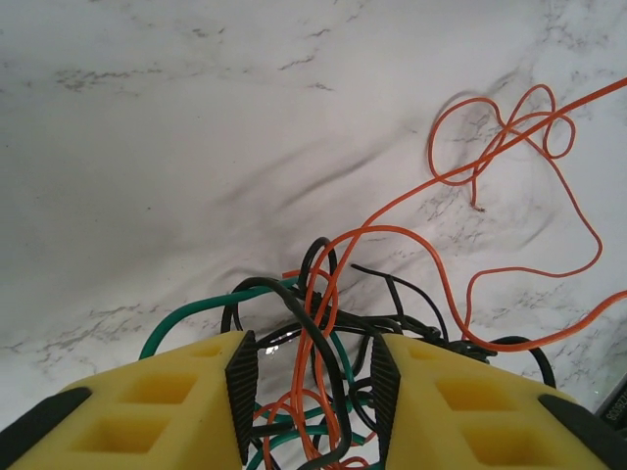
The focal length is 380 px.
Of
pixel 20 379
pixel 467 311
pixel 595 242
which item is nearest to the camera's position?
pixel 20 379

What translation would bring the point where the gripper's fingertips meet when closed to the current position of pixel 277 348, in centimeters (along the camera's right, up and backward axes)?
(-1.5, -1.7, -6.1)

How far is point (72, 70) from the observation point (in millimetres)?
116

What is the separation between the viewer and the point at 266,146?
0.482 ft

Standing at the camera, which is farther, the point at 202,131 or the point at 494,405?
the point at 202,131

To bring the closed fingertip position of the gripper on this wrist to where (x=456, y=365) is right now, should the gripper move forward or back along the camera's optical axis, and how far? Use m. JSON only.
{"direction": "back", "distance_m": 0.020}

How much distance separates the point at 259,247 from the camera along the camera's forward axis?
0.149m

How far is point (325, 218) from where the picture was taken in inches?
6.36

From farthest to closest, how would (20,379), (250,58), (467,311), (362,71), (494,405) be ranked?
(467,311) > (362,71) > (250,58) > (20,379) > (494,405)

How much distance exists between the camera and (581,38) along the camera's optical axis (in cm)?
23.6

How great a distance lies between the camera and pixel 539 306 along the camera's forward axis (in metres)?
0.238

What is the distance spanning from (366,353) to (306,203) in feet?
0.255

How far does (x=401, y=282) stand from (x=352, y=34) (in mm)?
112

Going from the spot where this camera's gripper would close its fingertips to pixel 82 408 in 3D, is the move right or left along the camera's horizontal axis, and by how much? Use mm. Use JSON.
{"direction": "left", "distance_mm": 38}

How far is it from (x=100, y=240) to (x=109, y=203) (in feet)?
0.041

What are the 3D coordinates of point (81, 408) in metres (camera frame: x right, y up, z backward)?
(-0.037, -0.028, -0.061)

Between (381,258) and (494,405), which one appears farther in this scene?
(381,258)

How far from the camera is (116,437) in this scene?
6.1 cm

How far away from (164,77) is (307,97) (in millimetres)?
54

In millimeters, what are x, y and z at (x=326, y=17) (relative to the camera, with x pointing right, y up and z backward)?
(6, 88, -154)

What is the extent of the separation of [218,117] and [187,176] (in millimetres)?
25

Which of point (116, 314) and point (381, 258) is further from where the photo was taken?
point (381, 258)

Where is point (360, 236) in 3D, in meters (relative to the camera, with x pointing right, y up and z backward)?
(0.021, -0.001, -0.170)

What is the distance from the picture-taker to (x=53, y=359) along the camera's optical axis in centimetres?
12.0

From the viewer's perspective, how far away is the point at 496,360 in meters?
0.221

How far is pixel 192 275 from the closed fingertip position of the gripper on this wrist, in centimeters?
6.3

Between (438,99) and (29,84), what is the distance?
164mm
